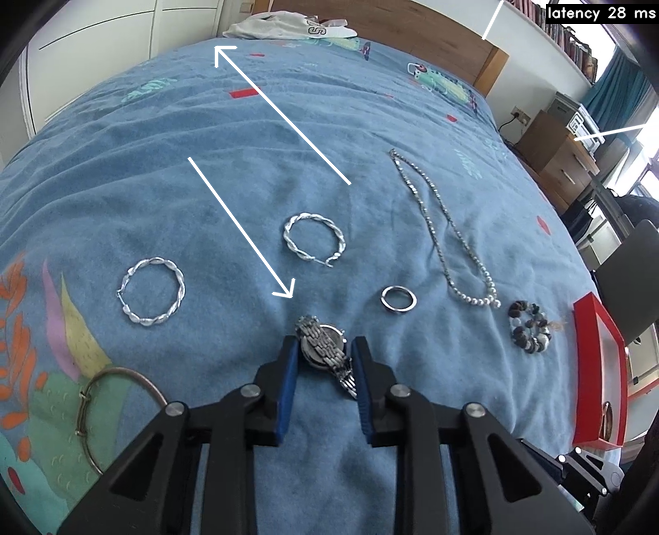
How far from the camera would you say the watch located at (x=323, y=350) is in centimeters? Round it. 11 cm
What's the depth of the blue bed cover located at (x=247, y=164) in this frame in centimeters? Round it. 17 cm
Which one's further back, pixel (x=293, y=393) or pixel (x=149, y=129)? Pixel (x=149, y=129)
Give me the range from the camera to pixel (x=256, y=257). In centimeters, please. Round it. 14 cm
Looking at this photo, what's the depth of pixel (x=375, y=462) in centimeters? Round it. 10 cm
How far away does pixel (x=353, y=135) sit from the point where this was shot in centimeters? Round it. 24 cm
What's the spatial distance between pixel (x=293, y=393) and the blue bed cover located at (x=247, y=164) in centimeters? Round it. 16 cm
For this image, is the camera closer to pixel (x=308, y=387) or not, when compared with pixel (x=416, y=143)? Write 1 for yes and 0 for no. 1
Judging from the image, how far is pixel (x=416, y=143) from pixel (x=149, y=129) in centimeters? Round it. 32 cm
